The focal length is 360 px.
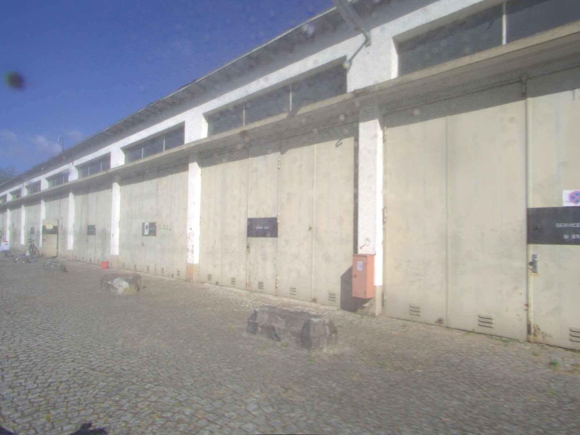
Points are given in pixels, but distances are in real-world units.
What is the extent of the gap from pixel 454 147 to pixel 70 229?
19.4 metres

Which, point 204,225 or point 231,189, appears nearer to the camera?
point 231,189

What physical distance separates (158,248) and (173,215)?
1.41 metres

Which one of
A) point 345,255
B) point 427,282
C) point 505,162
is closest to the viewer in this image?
point 505,162

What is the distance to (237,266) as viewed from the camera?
9253 mm

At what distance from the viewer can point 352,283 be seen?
22.6ft

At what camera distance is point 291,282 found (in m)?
7.94

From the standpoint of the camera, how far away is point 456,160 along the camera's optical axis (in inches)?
222

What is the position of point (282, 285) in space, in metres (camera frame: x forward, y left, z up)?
(8.13, 0.17, -1.50)

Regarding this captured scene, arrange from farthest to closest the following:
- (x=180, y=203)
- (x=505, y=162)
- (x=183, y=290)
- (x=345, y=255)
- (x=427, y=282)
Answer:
(x=180, y=203) → (x=183, y=290) → (x=345, y=255) → (x=427, y=282) → (x=505, y=162)

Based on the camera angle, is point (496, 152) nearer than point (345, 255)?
Yes

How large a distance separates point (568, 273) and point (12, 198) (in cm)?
3851

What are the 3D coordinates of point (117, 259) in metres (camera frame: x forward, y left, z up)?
(14.57, 7.14, -1.68)

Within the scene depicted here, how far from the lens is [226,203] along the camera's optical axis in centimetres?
969

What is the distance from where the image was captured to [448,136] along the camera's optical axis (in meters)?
5.77

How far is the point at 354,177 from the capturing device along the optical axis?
6.96m

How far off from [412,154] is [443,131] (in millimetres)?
594

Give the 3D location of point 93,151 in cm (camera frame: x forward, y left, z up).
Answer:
(1685, 936, 302)

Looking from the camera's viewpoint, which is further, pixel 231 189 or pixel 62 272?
pixel 62 272

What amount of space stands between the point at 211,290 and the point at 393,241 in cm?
516

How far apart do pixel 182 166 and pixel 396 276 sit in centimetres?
784

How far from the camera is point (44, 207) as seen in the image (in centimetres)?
2288

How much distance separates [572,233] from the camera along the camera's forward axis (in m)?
4.65
